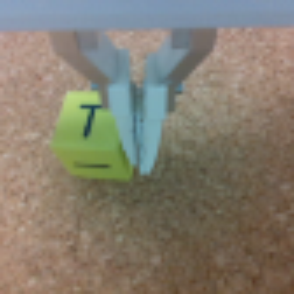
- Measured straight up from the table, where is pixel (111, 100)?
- approx. 0.9 inches
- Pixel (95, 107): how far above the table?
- approx. 1.4 inches
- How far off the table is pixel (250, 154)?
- approx. 0.0 inches
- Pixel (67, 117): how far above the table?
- approx. 1.9 inches
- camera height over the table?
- approx. 7.0 inches
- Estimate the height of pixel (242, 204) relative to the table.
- approx. 0.0 inches
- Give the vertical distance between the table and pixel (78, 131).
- approx. 1.8 inches
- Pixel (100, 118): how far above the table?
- approx. 0.8 inches
